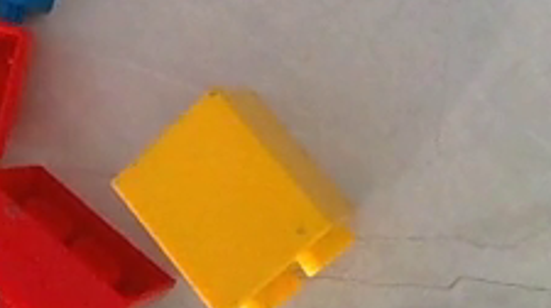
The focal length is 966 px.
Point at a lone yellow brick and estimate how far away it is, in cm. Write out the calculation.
Position in the image: (229, 204)
Edge pixels: (169, 127), (301, 281)
Apparent span = √((301 − 169)² + (281 − 127)²) = 203 px
Physical span ≈ 4.5 cm
Distance from the camera = focal length × physical span / apparent span = 966 × 4.5 / 203 = 21.4 cm
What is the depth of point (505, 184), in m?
0.213
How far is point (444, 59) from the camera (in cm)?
21.9
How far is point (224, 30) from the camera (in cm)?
23.8
